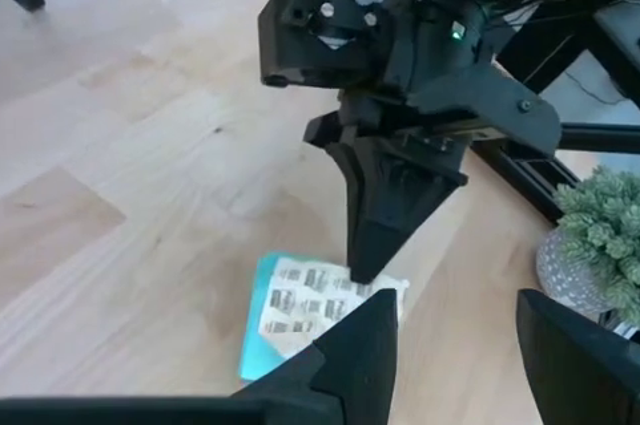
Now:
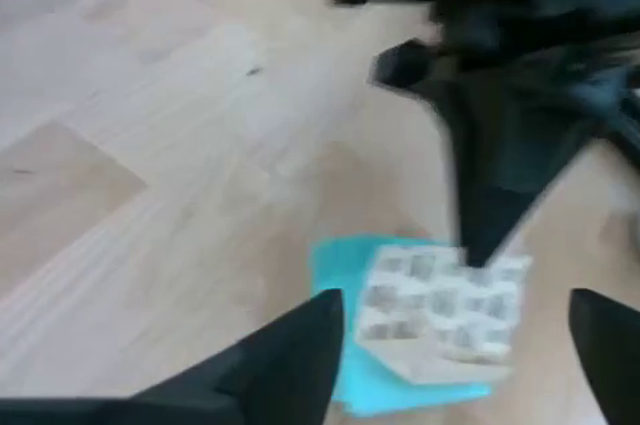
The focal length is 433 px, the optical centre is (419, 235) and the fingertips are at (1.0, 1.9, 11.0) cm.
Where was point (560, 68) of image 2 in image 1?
[415, 141]
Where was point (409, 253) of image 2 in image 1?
[306, 267]
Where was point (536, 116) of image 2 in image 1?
[406, 172]
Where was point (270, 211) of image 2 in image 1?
[226, 240]
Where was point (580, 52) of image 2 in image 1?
[428, 131]
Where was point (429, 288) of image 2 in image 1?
[323, 297]
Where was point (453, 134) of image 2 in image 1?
[347, 183]
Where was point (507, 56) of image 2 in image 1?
[387, 130]
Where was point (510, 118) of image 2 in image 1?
[381, 174]
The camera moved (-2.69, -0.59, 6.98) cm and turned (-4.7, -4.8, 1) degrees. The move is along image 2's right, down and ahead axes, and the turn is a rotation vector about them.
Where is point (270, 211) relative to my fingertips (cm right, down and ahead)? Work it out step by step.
Same point in image 1: (226, 240)
Lens distortion: small
Without the rotation = (226, 240) rotated by (4.7, 4.8, -1) degrees = (267, 208)
Disparity in x = 267 − 270 = -3 px, too small to triangulate
Estimated depth ≈ 22.5 cm
Right of the camera = (x − centre x) × depth ÷ focal length = (270 − 419) × 22.5 ÷ 433 = -7.7 cm
Down from the camera = (y − centre y) × depth ÷ focal length = (211 − 235) × 22.5 ÷ 433 = -1.2 cm
Offset = (right, down, depth) − fingertips = (-7.7, -1.2, 22.5) − (1.0, 1.9, 11.0) = (-8.7, -3.1, 11.5) cm
Between the fingers? no
